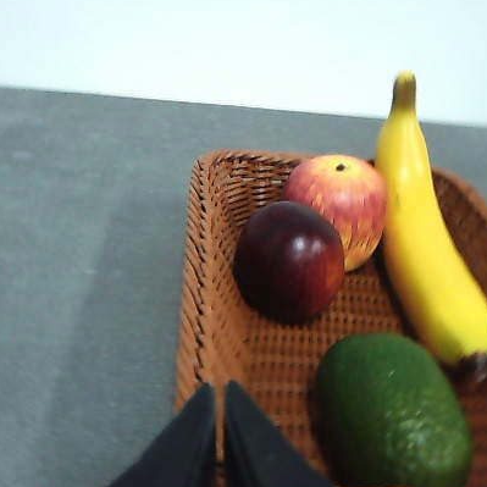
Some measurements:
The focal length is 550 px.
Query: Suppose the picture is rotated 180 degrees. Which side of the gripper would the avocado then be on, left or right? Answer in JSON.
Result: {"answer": "left"}
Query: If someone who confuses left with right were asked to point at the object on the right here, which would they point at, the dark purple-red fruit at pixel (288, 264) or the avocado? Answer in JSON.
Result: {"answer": "the dark purple-red fruit"}
